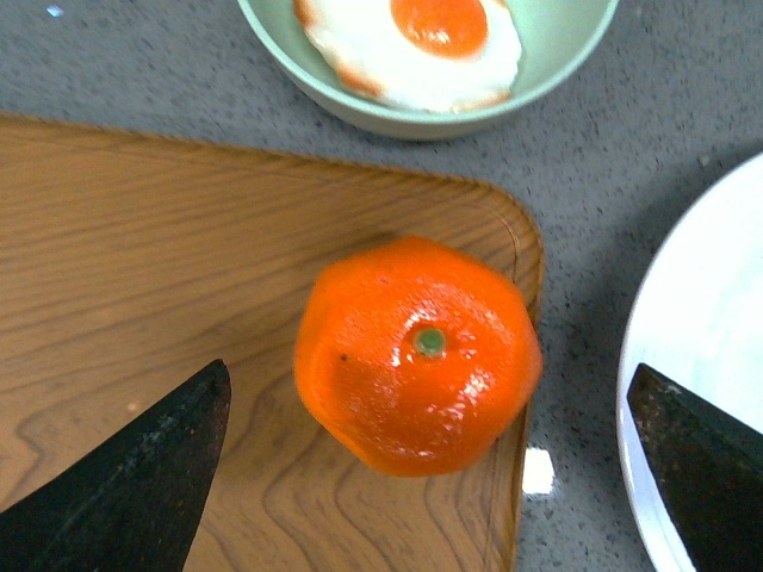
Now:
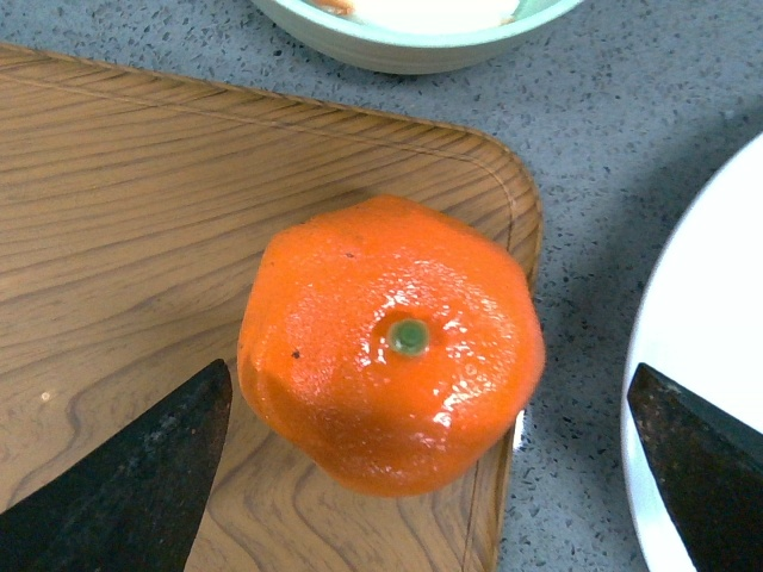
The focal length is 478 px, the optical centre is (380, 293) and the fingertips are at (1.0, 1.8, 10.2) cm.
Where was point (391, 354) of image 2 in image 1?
[416, 357]
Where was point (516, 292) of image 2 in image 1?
[514, 308]
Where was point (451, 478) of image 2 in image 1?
[469, 460]
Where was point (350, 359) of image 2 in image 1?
[385, 361]
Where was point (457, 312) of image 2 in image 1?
[467, 324]
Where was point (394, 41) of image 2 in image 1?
[413, 118]
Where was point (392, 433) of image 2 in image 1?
[419, 419]
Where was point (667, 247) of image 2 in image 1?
[650, 269]
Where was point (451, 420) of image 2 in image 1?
[465, 408]
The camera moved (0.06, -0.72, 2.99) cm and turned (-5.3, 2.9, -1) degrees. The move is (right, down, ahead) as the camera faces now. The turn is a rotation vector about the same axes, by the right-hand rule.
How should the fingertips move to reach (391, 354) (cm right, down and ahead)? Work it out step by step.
Same point in image 1: (416, 357)
Lens distortion: small
Without the rotation = (416, 357) rotated by (5.3, -2.9, 1) degrees = (391, 313)
Disparity in y = 313 − 354 = -41 px
Pixels from centre = 313 − 293 = 20 px
Depth = (focal length × move down − pixels from centre × move ahead) ÷ disparity = (478 × (-0.72) − 20 × 2.99) ÷ (-41) = (-344.16 − 59.8) ÷ (-41) = -403.96 ÷ (-41) = 9.9 cm
Right of the camera = (x − centre x) × depth ÷ focal length = (391 − 380) × 9.9 ÷ 478 = 0.2 cm
Down from the camera = (y − centre y) × depth ÷ focal length = (354 − 293) × 9.9 ÷ 478 = 1.3 cm
Offset = (right, down, depth) − fingertips = (0.2, 1.3, 9.9) − (1.0, 1.8, 10.2) = (-0.8, -0.5, -0.3) cm
Between the fingers? yes
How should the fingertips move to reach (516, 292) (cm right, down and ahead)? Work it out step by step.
Same point in image 1: (514, 308)
Lens distortion: small
Without the rotation = (514, 308) rotated by (5.3, -2.9, 1) degrees = (488, 266)
Disparity in x = 488 − 516 = -28 px
Pixels from centre = 488 − 380 = 108 px
Depth = (focal length × move right − pixels from centre × move ahead) ÷ disparity = (478 × 0.06 − 108 × 2.99) ÷ (-28) = (28.68 − 322.92) ÷ (-28) = -294.24 ÷ (-28) = 10.5 cm
Right of the camera = (x − centre x) × depth ÷ focal length = (516 − 380) × 10.5 ÷ 478 = 3.0 cm
Down from the camera = (y − centre y) × depth ÷ focal length = (292 − 293) × 10.5 ÷ 478 = 0.0 cm
Offset = (right, down, depth) − fingertips = (3.0, 0.0, 10.5) − (1.0, 1.8, 10.2) = (2.0, -1.8, 0.3) cm
Between the fingers? maybe
